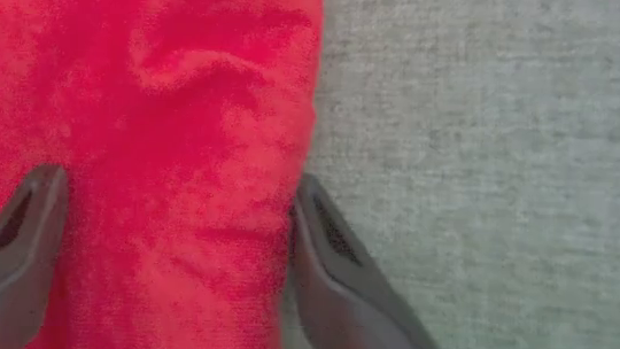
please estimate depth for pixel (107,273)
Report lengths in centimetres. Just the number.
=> 9.5
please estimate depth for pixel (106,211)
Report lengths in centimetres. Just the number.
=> 9.8
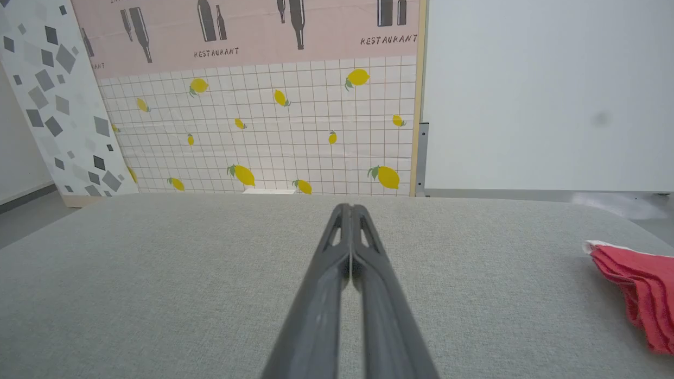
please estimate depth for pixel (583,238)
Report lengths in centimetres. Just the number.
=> 34.9
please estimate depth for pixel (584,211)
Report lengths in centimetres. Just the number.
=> 42.2
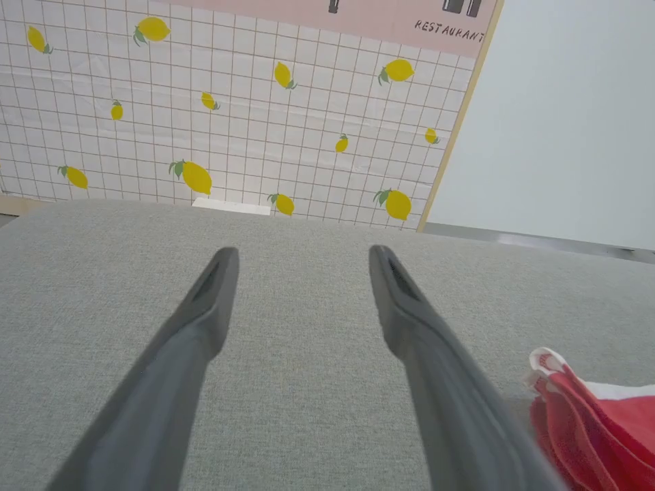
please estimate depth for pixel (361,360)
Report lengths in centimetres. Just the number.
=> 25.5
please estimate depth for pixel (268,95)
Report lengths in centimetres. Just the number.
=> 80.4
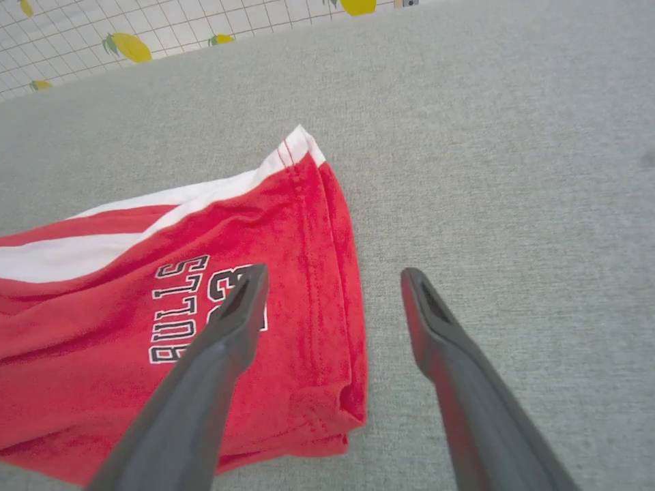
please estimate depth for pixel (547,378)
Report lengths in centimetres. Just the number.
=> 13.6
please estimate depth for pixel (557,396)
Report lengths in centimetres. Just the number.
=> 13.3
